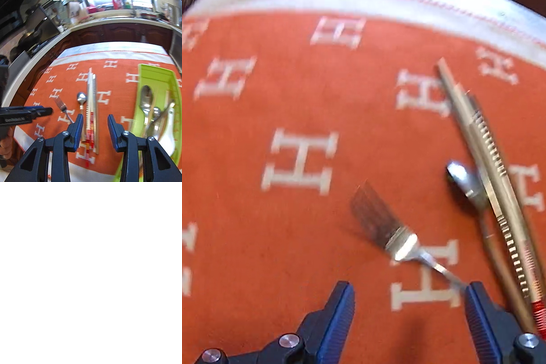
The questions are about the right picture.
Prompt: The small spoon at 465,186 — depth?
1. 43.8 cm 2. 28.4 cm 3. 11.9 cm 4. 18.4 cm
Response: 4

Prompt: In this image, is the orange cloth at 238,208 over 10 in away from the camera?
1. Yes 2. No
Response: 2

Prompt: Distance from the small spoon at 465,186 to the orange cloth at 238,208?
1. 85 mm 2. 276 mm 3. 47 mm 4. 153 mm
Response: 4

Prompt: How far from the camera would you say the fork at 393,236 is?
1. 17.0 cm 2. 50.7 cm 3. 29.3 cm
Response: 1

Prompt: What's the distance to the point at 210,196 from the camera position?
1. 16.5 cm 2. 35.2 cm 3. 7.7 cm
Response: 1

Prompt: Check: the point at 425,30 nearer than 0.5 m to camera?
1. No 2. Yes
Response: 2

